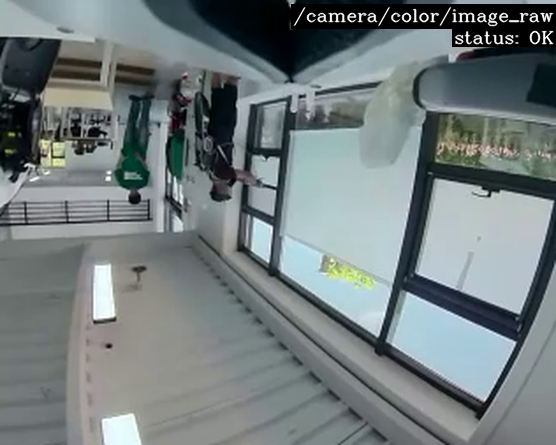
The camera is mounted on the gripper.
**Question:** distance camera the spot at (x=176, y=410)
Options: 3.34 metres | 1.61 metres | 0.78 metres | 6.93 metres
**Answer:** 1.61 metres

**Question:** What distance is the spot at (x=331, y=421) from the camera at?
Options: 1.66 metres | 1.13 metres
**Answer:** 1.66 metres

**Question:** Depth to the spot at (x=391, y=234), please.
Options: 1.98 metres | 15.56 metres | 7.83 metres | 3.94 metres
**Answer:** 1.98 metres

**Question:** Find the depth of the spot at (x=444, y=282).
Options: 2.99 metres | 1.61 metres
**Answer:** 1.61 metres

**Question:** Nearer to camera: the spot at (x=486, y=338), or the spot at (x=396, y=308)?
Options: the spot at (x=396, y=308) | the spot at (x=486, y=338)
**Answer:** the spot at (x=486, y=338)

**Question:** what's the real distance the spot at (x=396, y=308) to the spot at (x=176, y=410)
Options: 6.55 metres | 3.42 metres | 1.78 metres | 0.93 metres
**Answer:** 1.78 metres

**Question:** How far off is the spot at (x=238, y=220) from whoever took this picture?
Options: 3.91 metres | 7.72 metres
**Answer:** 3.91 metres

